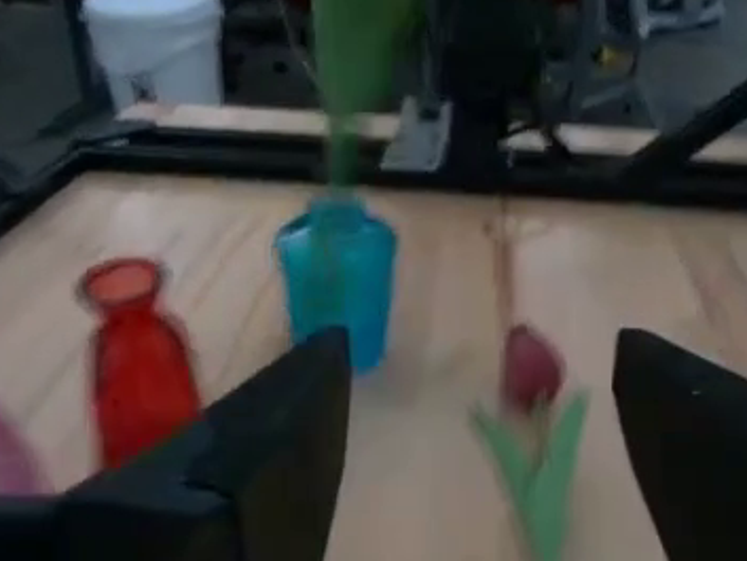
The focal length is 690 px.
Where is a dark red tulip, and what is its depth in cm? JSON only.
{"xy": [532, 369], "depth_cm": 37.6}
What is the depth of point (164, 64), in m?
2.23
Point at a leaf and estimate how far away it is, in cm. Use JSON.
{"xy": [549, 490], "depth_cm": 33.2}
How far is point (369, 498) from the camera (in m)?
0.33
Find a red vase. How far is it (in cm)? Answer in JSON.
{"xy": [140, 352], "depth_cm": 29.6}
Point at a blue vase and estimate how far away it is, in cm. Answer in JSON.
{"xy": [333, 246], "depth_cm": 37.3}
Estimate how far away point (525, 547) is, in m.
0.31
